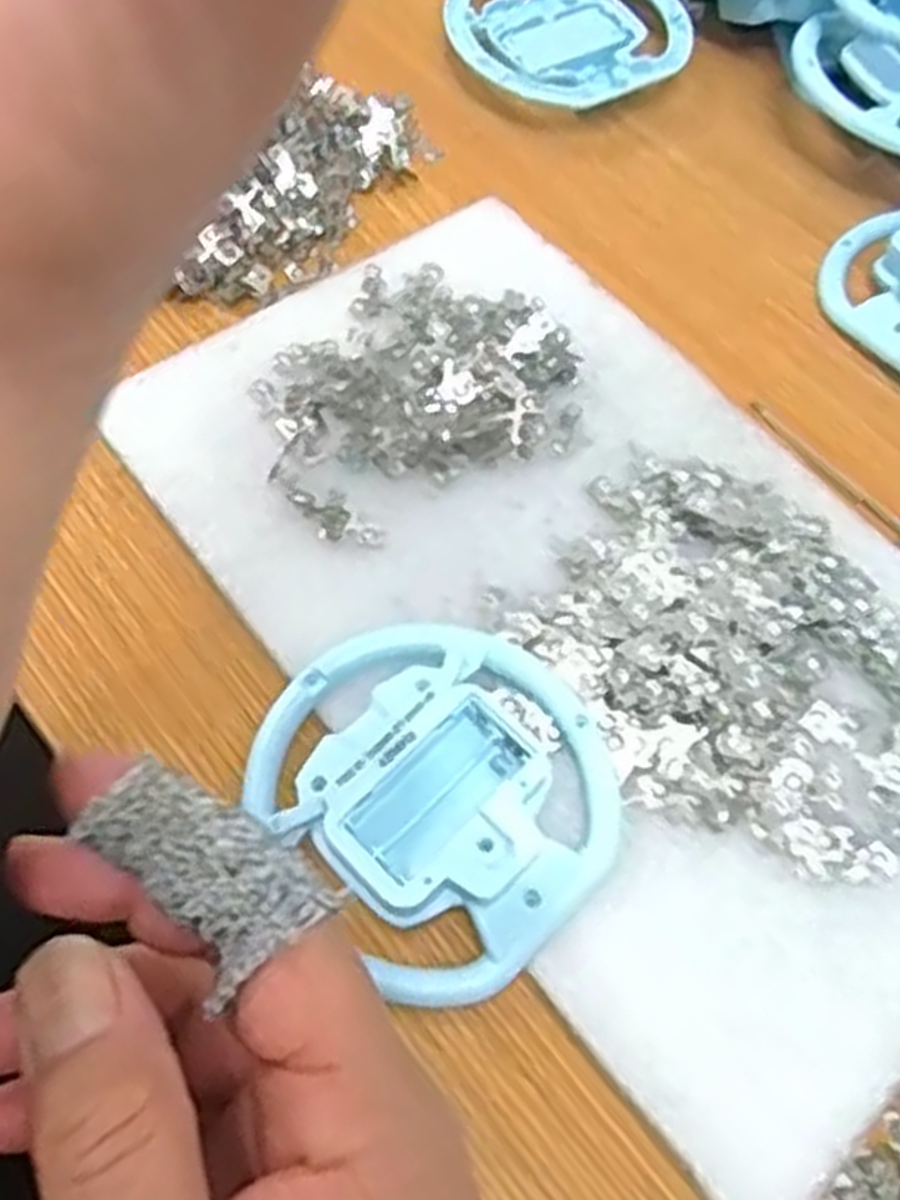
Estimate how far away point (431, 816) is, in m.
0.31
